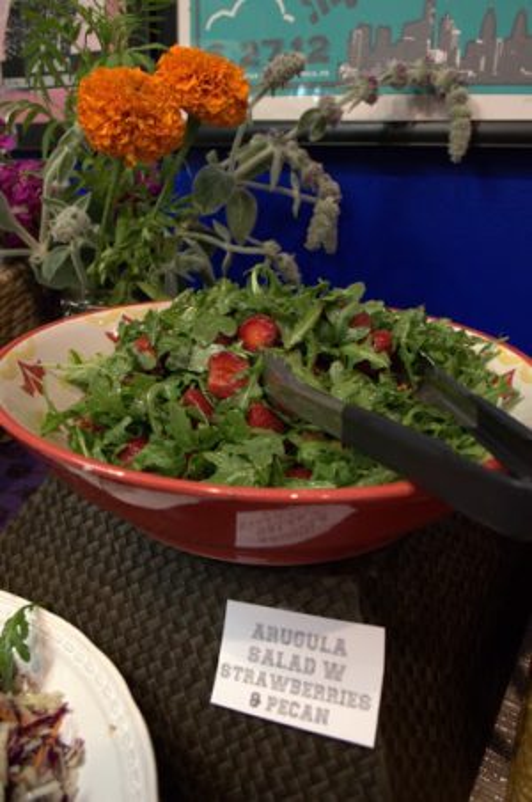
Given the green plant leaf located at (242, 213) and the white sign card, return the one farther from the camera. The green plant leaf is further.
Guess how far the orange marigold flower located at (128, 114) is from the lens. Depth: 733 millimetres.
From the camera's point of view, how much farther is point (350, 249) than the green stem located at (178, 162)? 181 millimetres more distance.
What's the distance to point (524, 93) from the camera position? It's about 878 millimetres away.
which one closer to camera, point (238, 23) or point (169, 366)? Going with point (169, 366).
